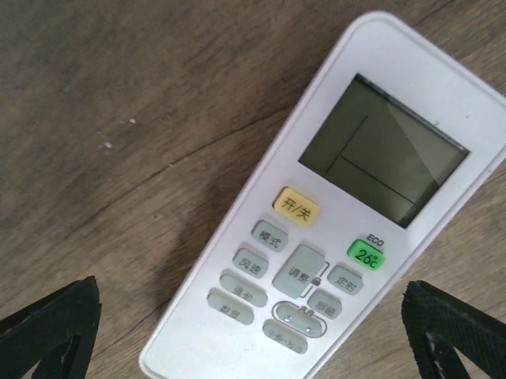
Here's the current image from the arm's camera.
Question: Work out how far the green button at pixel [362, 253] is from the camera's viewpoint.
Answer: About 9 cm

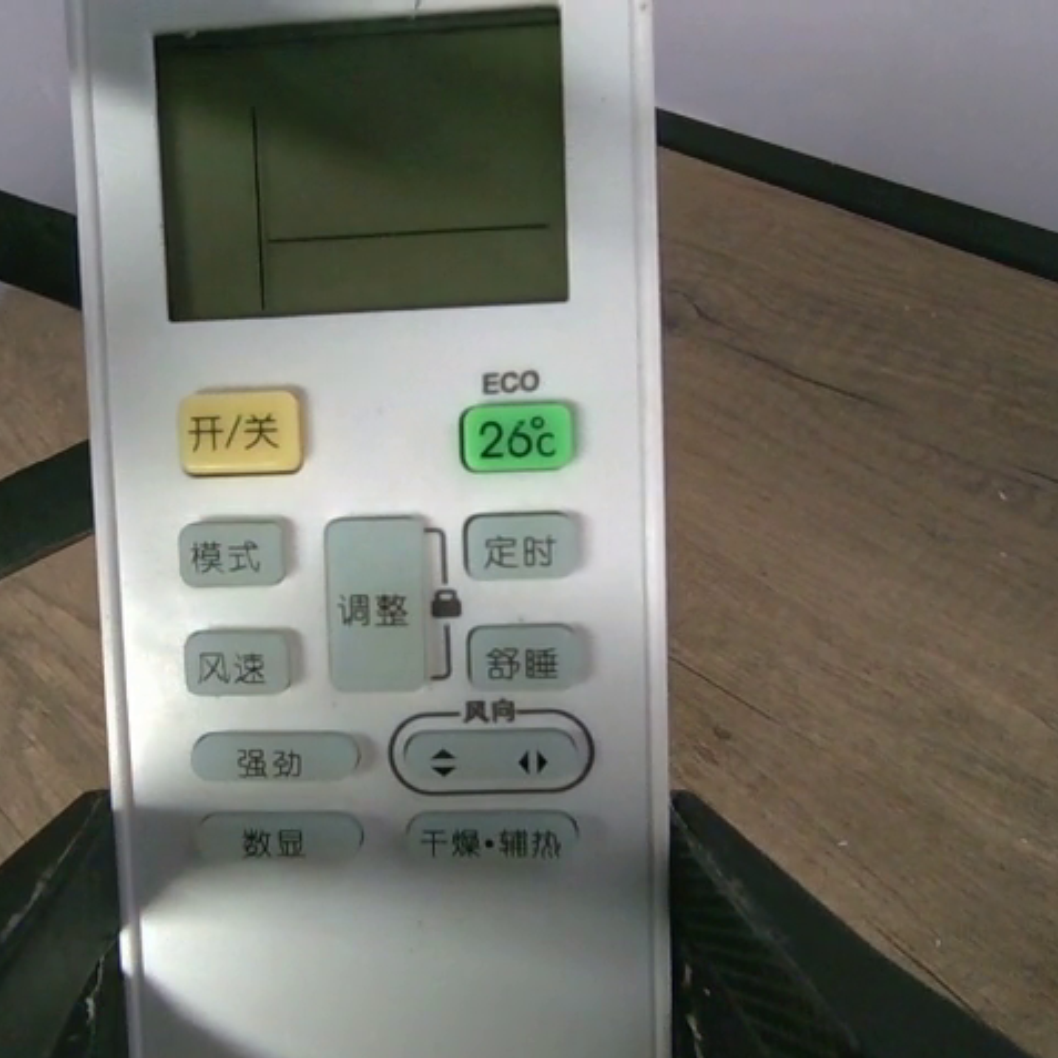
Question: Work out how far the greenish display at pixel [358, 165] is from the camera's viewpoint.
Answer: About 8 cm

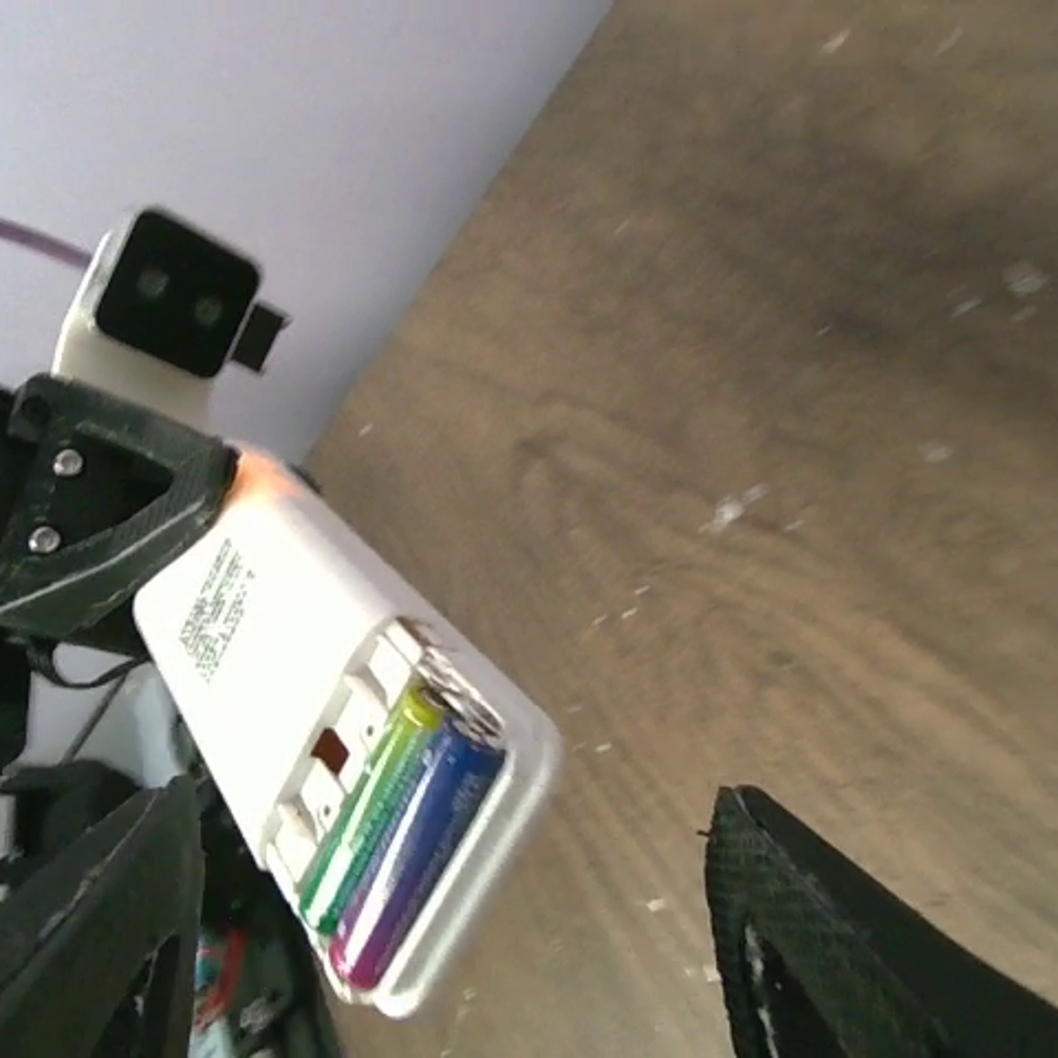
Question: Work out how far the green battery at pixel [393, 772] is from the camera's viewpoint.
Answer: About 13 cm

